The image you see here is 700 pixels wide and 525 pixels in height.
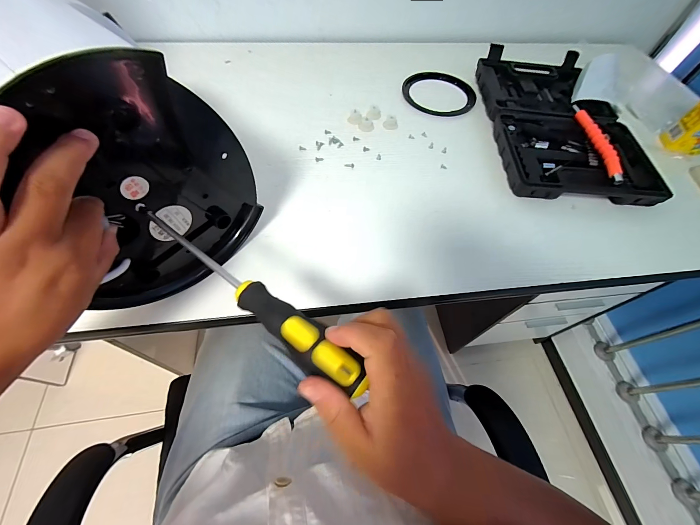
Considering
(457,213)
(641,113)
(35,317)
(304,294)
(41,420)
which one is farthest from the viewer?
(41,420)

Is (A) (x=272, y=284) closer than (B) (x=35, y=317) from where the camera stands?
No

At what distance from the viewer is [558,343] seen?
1.086 metres

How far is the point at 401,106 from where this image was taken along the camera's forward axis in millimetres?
532

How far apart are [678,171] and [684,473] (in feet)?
2.954

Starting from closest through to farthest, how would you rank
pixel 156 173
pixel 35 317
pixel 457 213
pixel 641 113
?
1. pixel 35 317
2. pixel 156 173
3. pixel 457 213
4. pixel 641 113

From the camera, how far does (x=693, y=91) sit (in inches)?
26.07

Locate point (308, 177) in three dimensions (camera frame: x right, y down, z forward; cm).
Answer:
(-6.0, -12.1, 42.2)

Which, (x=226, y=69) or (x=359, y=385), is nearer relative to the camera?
(x=359, y=385)

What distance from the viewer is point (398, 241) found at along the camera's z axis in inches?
14.34

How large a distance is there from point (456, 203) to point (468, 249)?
0.074 meters

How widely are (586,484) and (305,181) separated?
1.305 m

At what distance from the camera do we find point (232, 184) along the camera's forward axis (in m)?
0.292

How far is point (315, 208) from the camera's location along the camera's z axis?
15.61 inches

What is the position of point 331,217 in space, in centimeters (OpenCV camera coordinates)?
(-2.5, -6.0, 39.3)

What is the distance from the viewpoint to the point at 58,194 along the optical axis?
0.160m

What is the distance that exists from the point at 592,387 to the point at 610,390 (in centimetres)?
4.6

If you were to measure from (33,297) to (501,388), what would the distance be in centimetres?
126.6

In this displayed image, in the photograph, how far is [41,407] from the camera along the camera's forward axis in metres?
0.902

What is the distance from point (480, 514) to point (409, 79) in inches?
25.20

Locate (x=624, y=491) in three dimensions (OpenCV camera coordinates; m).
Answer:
(0.840, 0.698, 0.903)

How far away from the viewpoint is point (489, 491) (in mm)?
209

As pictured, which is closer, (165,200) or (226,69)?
(165,200)
